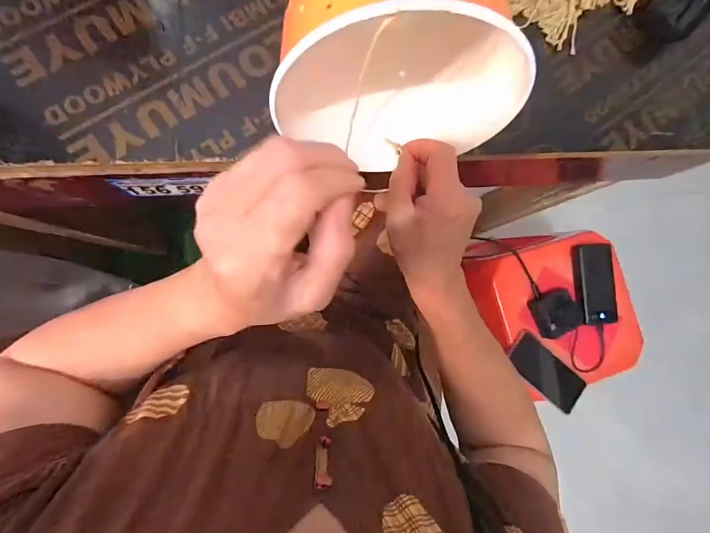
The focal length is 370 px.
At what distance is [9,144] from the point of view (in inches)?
11.00

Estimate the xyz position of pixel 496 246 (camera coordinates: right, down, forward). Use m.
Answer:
(0.285, -0.040, 0.735)

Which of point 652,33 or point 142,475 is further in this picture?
point 652,33

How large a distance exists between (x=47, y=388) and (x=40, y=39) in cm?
26.6

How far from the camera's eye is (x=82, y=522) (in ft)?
0.552

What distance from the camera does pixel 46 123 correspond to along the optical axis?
281 mm

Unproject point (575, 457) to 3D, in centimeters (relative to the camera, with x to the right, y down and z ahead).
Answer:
(139.8, 121.1, 231.6)

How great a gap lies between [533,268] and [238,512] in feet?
2.367

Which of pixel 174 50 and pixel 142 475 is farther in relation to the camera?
pixel 174 50

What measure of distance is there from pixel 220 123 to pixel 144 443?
0.239 meters

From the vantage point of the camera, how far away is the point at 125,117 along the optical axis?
0.291 meters

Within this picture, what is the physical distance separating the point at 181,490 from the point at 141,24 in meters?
0.346

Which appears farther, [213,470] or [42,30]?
[42,30]

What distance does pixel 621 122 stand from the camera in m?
0.363

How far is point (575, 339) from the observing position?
0.718 metres

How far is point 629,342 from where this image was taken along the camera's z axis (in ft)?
2.482

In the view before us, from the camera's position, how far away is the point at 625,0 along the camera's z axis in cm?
36.8

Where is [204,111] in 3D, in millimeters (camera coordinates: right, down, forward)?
(-124, -128, 301)

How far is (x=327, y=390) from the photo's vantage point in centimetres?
31.0

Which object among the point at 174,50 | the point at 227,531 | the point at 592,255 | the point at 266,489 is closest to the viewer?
the point at 227,531

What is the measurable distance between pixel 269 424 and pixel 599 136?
398 millimetres

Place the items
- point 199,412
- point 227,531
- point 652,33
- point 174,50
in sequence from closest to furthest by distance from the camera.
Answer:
point 227,531 < point 199,412 < point 174,50 < point 652,33

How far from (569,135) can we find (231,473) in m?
0.416
